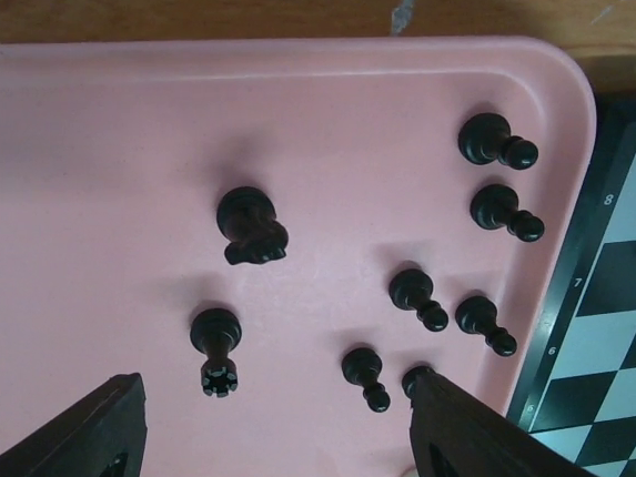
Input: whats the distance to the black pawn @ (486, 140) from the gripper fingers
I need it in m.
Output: About 0.095 m from the black pawn @ (486, 140).
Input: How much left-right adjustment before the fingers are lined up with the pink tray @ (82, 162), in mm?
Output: 55 mm left.
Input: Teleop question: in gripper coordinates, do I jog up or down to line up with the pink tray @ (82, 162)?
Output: It's up in the gripper's frame.
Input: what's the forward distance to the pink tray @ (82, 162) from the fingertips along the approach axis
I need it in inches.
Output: Around 1.8 in forward.
